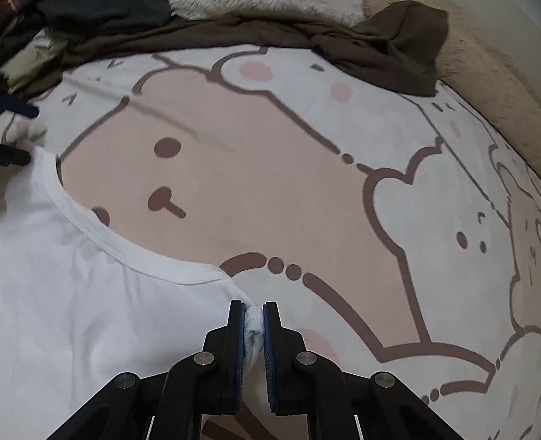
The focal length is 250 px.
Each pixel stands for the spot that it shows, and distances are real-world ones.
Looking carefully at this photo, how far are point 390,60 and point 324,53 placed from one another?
0.101m

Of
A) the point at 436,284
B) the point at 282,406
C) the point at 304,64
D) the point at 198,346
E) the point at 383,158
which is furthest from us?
the point at 304,64

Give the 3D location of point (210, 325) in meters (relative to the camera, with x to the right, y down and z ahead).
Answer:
(-0.036, 0.064, 0.142)

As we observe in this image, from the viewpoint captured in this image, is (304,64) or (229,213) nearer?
(229,213)

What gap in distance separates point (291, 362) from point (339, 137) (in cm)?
21.9

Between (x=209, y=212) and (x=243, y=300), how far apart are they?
67mm

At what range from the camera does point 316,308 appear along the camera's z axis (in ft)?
0.534

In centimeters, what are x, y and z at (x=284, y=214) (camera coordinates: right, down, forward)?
(1.0, -0.4, 18.9)

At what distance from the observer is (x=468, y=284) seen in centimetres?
19.5

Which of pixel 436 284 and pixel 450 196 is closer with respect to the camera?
pixel 436 284

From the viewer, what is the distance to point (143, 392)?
2.18 inches

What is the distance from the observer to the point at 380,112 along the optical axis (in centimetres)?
27.9

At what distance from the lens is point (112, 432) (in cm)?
3.5

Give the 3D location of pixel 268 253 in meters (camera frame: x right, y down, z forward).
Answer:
(-0.001, 0.023, 0.173)

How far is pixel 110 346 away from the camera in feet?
0.401

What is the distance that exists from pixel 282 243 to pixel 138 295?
0.104 meters

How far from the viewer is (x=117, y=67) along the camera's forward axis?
0.249 m

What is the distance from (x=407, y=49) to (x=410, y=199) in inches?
14.40

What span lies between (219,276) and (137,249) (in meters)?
0.059

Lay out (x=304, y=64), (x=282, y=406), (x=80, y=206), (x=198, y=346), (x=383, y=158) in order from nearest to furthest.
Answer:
(x=282, y=406) → (x=198, y=346) → (x=80, y=206) → (x=383, y=158) → (x=304, y=64)

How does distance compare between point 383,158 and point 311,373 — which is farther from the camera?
point 383,158

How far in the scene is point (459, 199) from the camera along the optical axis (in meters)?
0.244

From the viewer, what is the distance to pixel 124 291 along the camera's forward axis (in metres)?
0.141
